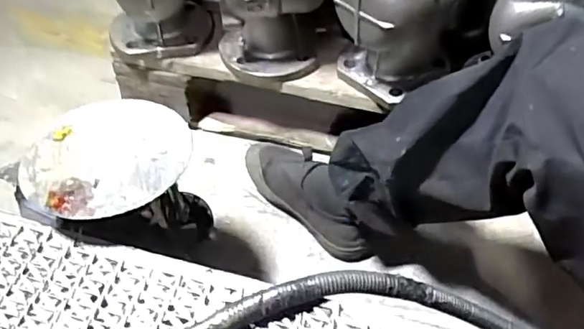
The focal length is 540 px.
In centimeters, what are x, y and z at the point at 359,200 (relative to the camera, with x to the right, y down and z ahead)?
(8.0, 4.3, 64.6)

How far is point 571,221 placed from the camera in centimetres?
41.6

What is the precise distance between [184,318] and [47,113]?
615 mm

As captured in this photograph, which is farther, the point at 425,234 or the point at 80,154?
the point at 425,234

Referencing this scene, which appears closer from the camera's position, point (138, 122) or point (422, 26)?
point (138, 122)

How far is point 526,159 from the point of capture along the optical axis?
0.41 m

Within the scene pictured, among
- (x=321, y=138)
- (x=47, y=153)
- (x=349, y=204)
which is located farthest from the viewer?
(x=321, y=138)

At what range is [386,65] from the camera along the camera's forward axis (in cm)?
76.5

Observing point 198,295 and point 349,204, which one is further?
point 349,204

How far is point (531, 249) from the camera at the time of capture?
2.462 feet

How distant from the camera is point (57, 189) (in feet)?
1.69

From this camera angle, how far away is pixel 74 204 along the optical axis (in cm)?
50.2

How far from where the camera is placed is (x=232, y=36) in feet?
2.77

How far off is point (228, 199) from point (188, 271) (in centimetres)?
33.5

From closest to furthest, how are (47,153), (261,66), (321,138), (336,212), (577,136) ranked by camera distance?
(577,136) → (47,153) → (336,212) → (261,66) → (321,138)

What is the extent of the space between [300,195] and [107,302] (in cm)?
32.9

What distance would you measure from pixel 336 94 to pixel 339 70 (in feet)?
0.14

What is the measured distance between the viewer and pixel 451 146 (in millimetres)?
511

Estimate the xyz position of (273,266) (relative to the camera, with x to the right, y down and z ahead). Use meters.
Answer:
(-0.025, 0.141, 0.744)

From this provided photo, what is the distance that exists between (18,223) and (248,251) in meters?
0.30

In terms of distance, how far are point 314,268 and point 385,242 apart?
0.10m

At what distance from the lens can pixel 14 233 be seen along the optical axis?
53.1 centimetres

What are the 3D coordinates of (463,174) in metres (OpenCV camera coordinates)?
(0.160, 0.009, 0.504)
